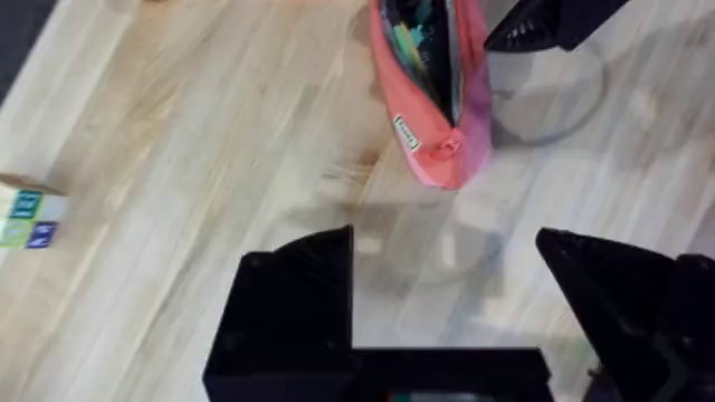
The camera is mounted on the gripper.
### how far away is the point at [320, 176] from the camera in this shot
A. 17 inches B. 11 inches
A.

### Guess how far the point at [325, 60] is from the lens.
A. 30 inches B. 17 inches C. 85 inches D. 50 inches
B.

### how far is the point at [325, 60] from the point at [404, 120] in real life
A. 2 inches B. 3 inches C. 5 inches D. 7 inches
C.

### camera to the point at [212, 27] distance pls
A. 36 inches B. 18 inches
B.

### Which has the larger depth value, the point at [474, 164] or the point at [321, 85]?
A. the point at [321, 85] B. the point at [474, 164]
A.

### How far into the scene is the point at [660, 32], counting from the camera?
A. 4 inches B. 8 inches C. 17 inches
C.

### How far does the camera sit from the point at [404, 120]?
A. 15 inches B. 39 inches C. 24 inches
A.

